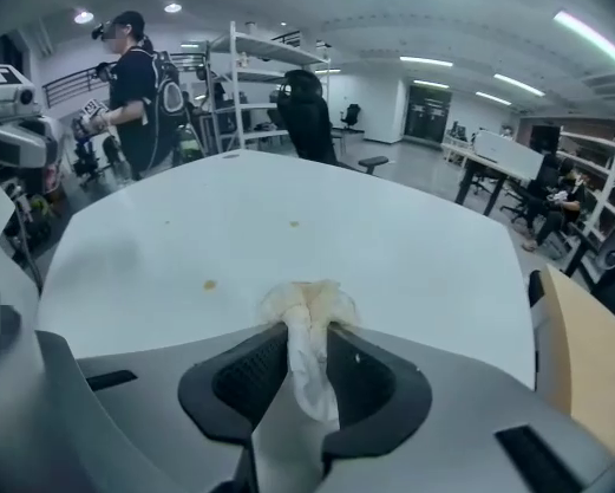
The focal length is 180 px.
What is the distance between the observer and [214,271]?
155mm

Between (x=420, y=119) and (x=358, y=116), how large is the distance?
7.216ft

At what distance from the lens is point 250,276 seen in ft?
0.499

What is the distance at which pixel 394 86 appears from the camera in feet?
13.303

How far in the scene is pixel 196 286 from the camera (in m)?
0.140

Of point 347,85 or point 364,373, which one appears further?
point 347,85

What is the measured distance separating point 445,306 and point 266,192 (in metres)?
0.282

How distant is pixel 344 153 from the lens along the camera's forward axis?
154.08 inches

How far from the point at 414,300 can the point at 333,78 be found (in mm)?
7458

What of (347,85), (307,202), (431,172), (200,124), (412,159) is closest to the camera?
(307,202)

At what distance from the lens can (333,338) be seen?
9.4 cm

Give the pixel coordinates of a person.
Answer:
[142,86]

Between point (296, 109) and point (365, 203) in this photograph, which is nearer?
point (365, 203)

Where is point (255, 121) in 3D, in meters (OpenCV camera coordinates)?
(-0.946, -2.286, 2.763)

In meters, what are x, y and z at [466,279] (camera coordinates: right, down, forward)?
(0.161, 0.035, 0.145)

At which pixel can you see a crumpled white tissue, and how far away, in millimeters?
[308, 329], 104 millimeters

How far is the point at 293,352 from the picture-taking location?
96 millimetres

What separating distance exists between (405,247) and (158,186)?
512mm

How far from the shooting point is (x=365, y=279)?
0.151 meters

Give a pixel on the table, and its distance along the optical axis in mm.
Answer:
[391, 246], 183 mm
